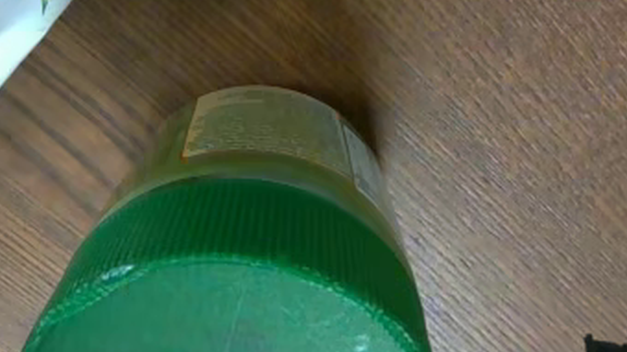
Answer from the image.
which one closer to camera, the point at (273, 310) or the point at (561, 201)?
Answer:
The point at (273, 310).
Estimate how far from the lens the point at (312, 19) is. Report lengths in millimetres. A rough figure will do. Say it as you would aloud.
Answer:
One hundred forty-eight millimetres.
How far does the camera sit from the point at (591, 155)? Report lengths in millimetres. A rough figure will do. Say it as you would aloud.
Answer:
One hundred sixty-five millimetres.
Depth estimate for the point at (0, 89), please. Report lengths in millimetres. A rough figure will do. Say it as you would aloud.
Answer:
One hundred fifty-two millimetres.
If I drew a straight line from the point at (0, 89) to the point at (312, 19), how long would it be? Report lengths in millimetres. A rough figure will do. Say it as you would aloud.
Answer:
Eighty-four millimetres.
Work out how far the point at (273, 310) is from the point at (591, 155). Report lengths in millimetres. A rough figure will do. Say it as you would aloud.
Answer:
One hundred eighteen millimetres.
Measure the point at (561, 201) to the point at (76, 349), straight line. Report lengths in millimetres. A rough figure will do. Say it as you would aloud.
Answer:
One hundred thirty-five millimetres.
